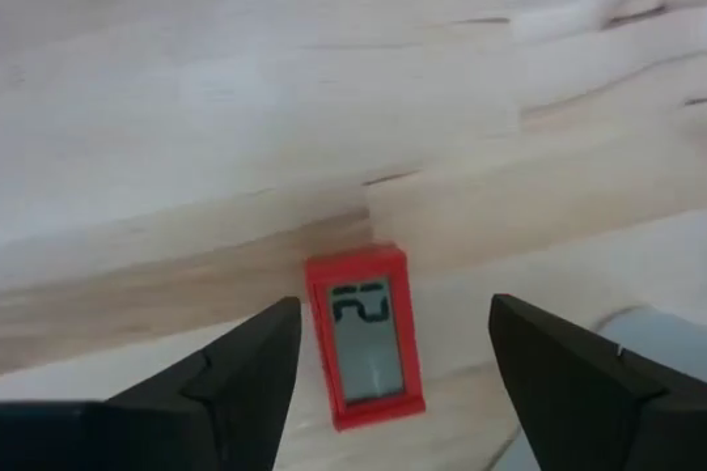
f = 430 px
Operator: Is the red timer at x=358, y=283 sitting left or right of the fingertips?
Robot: Left
